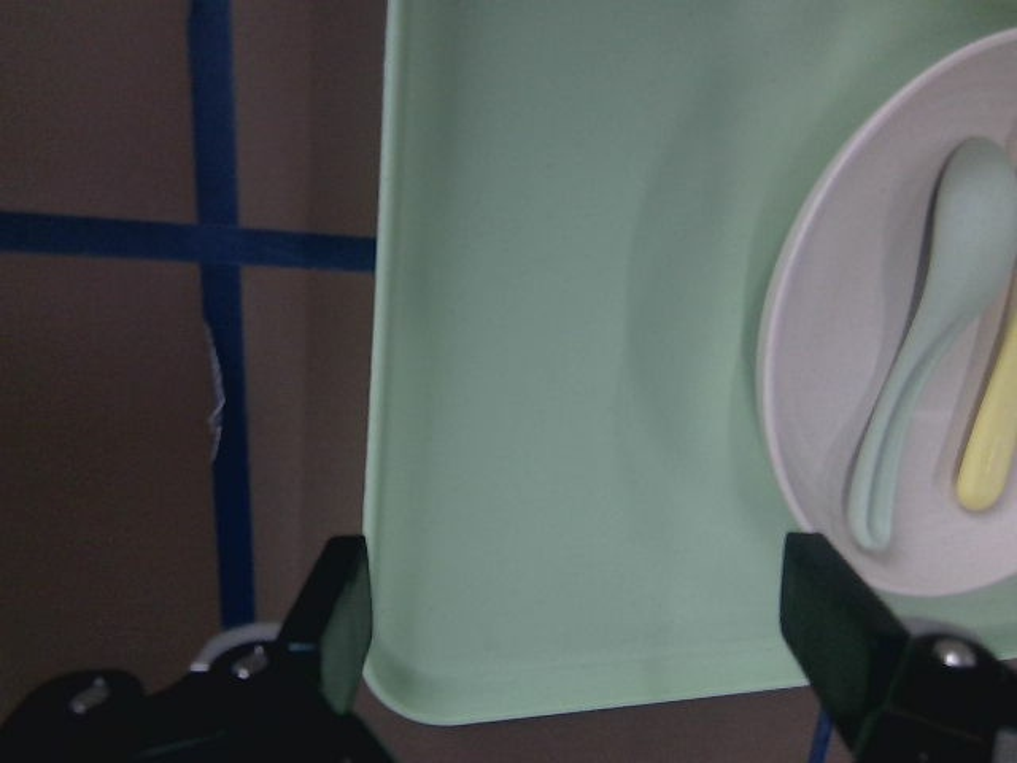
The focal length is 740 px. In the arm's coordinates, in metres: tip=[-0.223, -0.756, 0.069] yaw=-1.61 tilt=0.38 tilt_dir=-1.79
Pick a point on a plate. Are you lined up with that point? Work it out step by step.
Plate: at (838, 309)
Going straight down, the gripper lands at: (473, 443)
Gap right in the picture ≈ 0.125 m
Gap up in the picture ≈ 0.034 m
Picture right, in the arm's axes = (cos(yaw), sin(yaw)) = (cos(-1.61), sin(-1.61)) = (-0.039, -0.999)
Picture up, in the arm's axes = (-sin(yaw), cos(yaw)) = (0.999, -0.039)
Move = gap right × picture right + gap up × picture up = 0.125 × (-0.039, -0.999) + 0.034 × (0.999, -0.039) = (0.029, -0.126) m
Target = tip + move = (-0.223, -0.756) + (0.029, -0.126) = (-0.194, -0.882) m
Length of the move = √(0.029² + (-0.126)²) = 0.129 m
Lined up (within 0.02 m)? 0.129 ≥ 0.02, so no
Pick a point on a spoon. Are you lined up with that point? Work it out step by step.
Spoon: at (973, 253)
Going straight down, the gripper lands at: (473, 443)
Gap right in the picture ≈ 0.163 m
Gap up in the picture ≈ 0.052 m
Picture right, in the arm's axes = (cos(yaw), sin(yaw)) = (cos(-1.61), sin(-1.61)) = (-0.039, -0.999)
Picture up, in the arm's axes = (-sin(yaw), cos(yaw)) = (0.999, -0.039)
Move = gap right × picture right + gap up × picture up = 0.163 × (-0.039, -0.999) + 0.052 × (0.999, -0.039) = (0.046, -0.165) m
Target = tip + move = (-0.223, -0.756) + (0.046, -0.165) = (-0.177, -0.921) m
Length of the move = √(0.046² + (-0.165)²) = 0.171 m
Lined up (within 0.02 m)? 0.171 ≥ 0.02, so no
